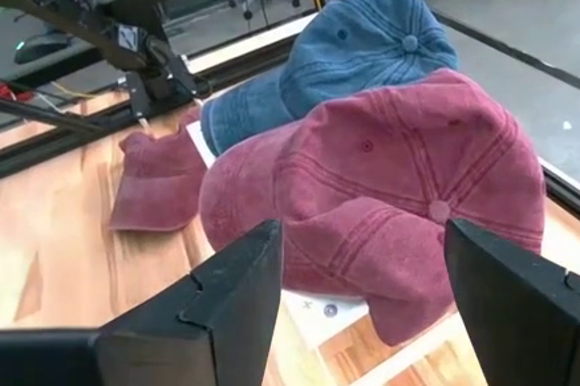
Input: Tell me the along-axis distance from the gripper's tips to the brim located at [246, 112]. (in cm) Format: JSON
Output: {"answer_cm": 30.6}
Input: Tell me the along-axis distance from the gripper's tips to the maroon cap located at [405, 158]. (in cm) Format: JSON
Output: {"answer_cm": 19.7}
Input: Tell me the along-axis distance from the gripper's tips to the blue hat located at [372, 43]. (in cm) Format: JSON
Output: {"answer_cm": 33.5}
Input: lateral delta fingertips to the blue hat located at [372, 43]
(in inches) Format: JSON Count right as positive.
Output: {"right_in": 1.2}
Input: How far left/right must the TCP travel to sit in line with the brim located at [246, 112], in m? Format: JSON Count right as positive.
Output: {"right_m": -0.090}
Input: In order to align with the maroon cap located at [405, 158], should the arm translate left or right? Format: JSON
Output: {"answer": "right"}
